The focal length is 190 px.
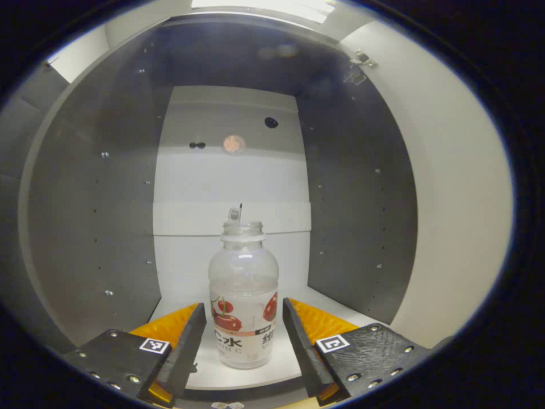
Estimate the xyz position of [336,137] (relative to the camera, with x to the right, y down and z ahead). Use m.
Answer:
(0.146, -0.163, 0.356)

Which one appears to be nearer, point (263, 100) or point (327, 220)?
point (327, 220)

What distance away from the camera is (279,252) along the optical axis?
42.5cm

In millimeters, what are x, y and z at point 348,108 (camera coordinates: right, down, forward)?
(167, -218, 300)

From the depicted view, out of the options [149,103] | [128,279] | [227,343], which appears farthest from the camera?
[149,103]

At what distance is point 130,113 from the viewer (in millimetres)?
166

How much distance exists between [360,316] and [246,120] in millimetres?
580

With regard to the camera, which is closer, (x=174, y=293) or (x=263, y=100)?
(x=174, y=293)

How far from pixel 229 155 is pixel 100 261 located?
0.364 meters

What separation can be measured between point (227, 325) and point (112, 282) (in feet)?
0.466

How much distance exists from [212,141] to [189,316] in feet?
1.341

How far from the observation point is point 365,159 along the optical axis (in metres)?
0.290

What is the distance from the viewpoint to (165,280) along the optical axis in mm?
317

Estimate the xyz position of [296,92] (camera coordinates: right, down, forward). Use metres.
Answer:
(0.095, -0.403, 0.477)

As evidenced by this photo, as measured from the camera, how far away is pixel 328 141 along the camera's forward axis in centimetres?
38.3

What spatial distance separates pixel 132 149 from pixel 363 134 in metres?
0.388

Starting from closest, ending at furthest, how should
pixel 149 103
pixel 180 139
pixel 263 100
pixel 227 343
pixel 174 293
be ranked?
pixel 227 343 → pixel 149 103 → pixel 174 293 → pixel 180 139 → pixel 263 100

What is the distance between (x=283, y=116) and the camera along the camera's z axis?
48.4cm

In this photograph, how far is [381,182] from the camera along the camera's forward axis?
0.848ft

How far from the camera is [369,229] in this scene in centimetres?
28.4

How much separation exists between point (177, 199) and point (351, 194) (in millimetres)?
357

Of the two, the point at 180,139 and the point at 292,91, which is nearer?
the point at 180,139

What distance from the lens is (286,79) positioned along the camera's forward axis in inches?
15.76
